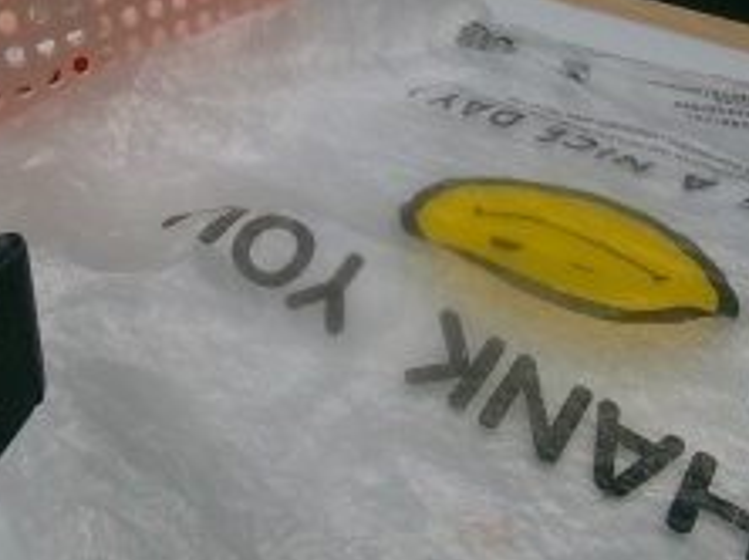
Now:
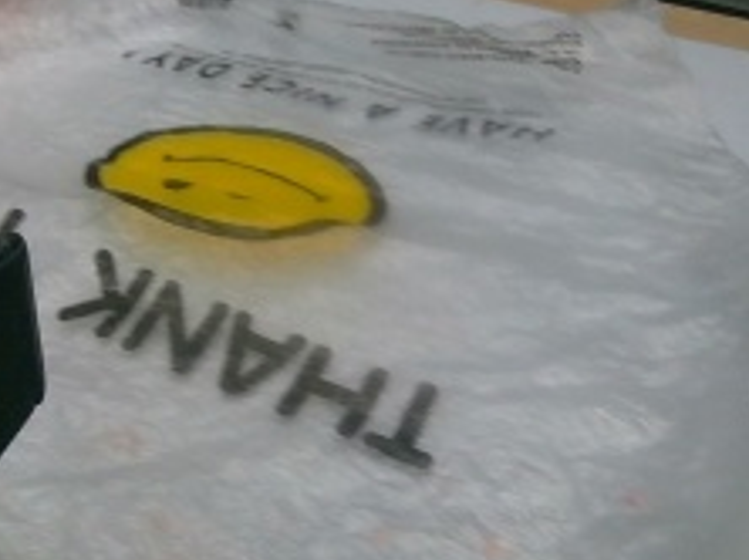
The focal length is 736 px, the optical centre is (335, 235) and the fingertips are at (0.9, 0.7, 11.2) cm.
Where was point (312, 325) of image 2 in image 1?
[687, 427]
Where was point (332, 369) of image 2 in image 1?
[721, 483]
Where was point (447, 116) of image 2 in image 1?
out of view
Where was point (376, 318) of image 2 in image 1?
out of view
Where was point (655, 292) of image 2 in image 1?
out of view
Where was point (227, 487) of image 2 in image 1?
out of view
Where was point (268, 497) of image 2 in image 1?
out of view
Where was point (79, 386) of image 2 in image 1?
[442, 461]
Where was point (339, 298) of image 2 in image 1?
[711, 399]
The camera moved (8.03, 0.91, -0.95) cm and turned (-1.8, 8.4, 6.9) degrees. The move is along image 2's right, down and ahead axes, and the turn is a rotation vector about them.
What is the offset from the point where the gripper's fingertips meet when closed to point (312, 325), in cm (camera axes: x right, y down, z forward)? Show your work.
Match in image 1: (687, 427)
Lens distortion: small
With the camera's turn undone = (687, 427) rotated by (1.8, -8.4, -6.9) degrees = (578, 358)
Shift in x = 578 - 312 = 266 px
Pixels from centre = 578 - 335 = 243 px
Depth = (focal length * move right - pixels from centre * move ahead) / shift = (736 * 8.03 - 243 * (-0.95)) / 266 = (5910.08 - (-230.85)) / 266 = 6140.93 / 266 = 23.1 cm
Right of the camera = (x - centre x) * depth / focal length = (312 - 335) * 23.1 / 736 = -0.7 cm
Down from the camera = (y - centre y) * depth / focal length = (325 - 235) * 23.1 / 736 = 2.8 cm
Offset = (right, down, depth) - fingertips = (-0.7, 2.8, 23.1) - (0.9, 0.7, 11.2) = (-1.6, 2.1, 11.9) cm
Between the fingers? no
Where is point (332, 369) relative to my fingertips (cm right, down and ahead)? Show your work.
Match in image 1: (721, 483)
Lens distortion: small
With the camera's turn undone = (721, 483) rotated by (1.8, -8.4, -6.9) degrees = (613, 404)
Shift in x = 613 - 332 = 281 px
Pixels from centre = 613 - 335 = 278 px
Depth = (focal length * move right - pixels from centre * move ahead) / shift = (736 * 8.03 - 278 * (-0.95)) / 281 = (5910.08 - (-264.1)) / 281 = 6174.18 / 281 = 22.0 cm
Right of the camera = (x - centre x) * depth / focal length = (332 - 335) * 22.0 / 736 = -0.1 cm
Down from the camera = (y - centre y) * depth / focal length = (369 - 235) * 22.0 / 736 = 4.0 cm
Offset = (right, down, depth) - fingertips = (-0.1, 4.0, 22.0) - (0.9, 0.7, 11.2) = (-1.0, 3.3, 10.8) cm
Between the fingers? no
